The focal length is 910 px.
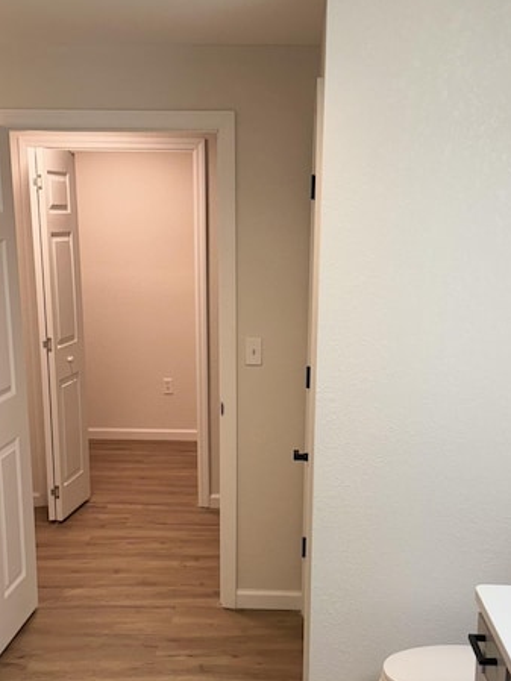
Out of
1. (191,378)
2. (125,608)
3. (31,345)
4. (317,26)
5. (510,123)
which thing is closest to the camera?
(510,123)

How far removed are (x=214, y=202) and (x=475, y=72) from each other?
288 centimetres

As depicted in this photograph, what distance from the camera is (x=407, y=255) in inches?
105

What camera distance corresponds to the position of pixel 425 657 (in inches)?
102

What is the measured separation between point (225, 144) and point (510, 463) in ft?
5.80

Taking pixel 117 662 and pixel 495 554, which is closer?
pixel 495 554

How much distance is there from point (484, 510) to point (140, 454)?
4.21 m

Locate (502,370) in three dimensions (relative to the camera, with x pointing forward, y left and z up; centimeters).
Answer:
(271, -74, -9)

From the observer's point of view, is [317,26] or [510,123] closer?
[510,123]

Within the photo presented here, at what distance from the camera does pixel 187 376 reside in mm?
7018

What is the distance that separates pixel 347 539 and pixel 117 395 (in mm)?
4470

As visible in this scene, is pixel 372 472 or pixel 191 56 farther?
pixel 191 56

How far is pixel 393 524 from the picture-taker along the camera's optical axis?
280 cm

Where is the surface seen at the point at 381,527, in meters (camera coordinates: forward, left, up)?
(2.80, -0.39, -0.58)

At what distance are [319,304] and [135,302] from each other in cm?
438

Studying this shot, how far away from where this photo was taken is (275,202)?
12.4 ft

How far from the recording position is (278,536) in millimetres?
3966

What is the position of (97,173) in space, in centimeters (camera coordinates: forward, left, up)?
(682, 115, 120)

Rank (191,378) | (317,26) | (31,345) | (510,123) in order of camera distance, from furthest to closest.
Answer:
(191,378) > (31,345) > (317,26) > (510,123)

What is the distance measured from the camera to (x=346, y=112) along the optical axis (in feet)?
8.61

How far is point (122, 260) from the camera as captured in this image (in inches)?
272

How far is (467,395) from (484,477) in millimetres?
264

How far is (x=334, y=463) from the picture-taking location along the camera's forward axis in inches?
109
